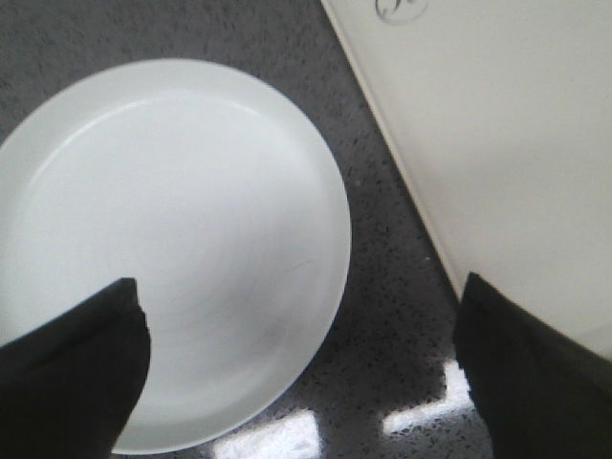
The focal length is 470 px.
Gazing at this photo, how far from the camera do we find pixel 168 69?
0.815 ft

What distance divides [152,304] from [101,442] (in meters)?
0.149

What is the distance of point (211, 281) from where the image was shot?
9.13 inches

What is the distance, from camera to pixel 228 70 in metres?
0.243

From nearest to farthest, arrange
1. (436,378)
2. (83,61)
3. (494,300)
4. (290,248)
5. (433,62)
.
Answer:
(494,300)
(436,378)
(290,248)
(433,62)
(83,61)

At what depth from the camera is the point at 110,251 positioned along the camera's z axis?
24.2 centimetres

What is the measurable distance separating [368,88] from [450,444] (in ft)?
0.573

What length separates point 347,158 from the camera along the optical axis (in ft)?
0.807

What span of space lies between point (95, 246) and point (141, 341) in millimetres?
163

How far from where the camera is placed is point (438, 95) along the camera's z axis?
249 mm

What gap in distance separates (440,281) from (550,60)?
13.2 cm

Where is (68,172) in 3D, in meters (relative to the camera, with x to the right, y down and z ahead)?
(-0.127, -0.019, 0.252)

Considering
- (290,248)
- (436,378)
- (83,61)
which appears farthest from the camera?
(83,61)

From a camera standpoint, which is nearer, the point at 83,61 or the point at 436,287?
the point at 436,287

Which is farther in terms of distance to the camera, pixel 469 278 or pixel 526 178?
pixel 526 178

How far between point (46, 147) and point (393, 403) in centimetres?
21.6

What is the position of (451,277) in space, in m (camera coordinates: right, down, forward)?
(0.066, 0.032, 0.215)

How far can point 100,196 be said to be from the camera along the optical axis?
0.823ft

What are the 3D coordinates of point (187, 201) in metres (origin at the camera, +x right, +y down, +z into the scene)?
(-0.062, -0.004, 0.246)

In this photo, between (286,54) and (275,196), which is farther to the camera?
(286,54)

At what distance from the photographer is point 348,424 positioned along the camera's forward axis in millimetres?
210

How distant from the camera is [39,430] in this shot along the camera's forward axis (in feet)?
0.233

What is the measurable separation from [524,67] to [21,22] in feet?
0.965
